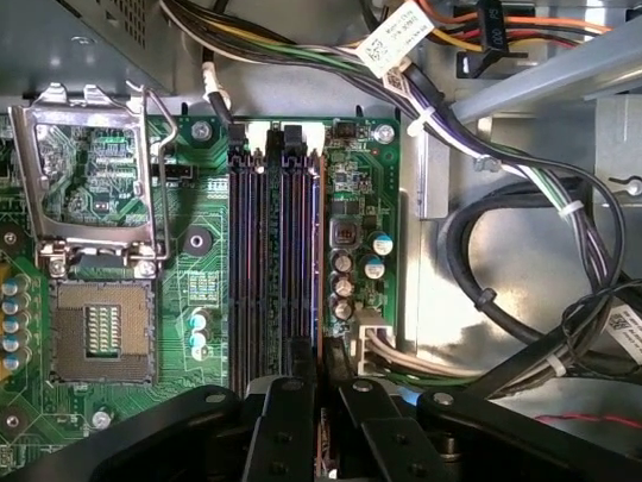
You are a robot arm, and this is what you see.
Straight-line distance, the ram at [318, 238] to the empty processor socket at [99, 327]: 0.096 metres.
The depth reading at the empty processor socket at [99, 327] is 0.189 metres.
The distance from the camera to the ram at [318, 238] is 0.173 metres.
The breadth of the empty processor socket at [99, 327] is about 0.040 metres.
